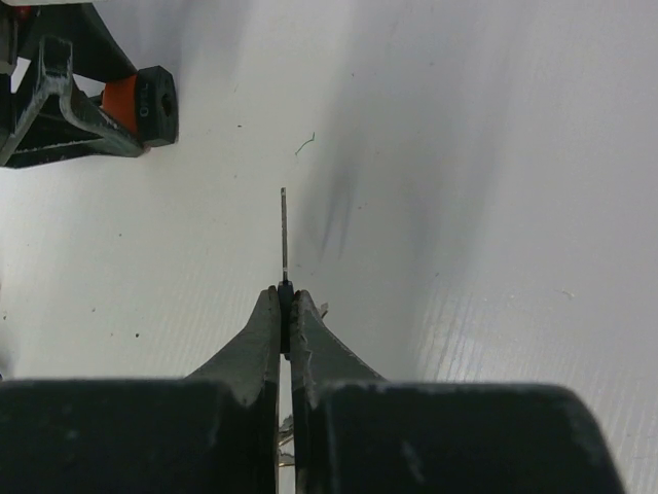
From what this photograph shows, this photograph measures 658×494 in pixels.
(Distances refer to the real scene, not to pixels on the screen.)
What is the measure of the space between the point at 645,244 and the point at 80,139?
0.298 metres

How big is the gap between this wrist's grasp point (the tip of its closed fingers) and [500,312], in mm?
139

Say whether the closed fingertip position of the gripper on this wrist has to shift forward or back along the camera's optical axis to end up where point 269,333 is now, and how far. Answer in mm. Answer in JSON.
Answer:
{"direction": "back", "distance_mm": 48}

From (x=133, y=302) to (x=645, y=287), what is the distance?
283 mm

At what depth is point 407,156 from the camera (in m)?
0.254

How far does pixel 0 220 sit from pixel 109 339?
12.0cm

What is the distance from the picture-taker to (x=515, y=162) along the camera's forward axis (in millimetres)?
246

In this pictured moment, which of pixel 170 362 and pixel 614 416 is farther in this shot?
pixel 170 362

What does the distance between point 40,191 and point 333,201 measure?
0.202 metres

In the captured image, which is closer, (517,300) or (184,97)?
(517,300)

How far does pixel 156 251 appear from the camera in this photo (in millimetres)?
271

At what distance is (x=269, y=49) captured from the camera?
0.893ft

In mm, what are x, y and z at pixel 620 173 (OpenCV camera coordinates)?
(148, -37, 238)

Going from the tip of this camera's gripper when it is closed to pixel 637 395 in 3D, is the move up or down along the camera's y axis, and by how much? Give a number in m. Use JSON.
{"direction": "down", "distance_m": 0.055}

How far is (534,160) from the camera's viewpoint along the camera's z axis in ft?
0.803

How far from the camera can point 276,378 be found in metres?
0.079

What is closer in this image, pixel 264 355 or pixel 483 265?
pixel 264 355

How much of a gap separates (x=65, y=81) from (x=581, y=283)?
255 mm

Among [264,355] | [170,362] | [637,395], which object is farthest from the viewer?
[170,362]

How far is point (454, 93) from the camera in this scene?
9.99 inches

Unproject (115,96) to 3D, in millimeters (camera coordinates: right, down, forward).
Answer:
(-131, -92, 261)

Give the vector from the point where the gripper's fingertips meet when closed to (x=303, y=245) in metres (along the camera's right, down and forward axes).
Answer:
(-0.001, -0.018, 0.110)

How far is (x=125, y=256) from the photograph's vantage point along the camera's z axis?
27.4cm

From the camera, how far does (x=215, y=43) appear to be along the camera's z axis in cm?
27.8

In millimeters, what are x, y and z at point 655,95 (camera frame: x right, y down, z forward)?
(165, -77, 240)

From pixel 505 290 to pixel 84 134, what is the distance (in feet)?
0.789

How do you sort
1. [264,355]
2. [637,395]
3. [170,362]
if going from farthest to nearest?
[170,362], [637,395], [264,355]
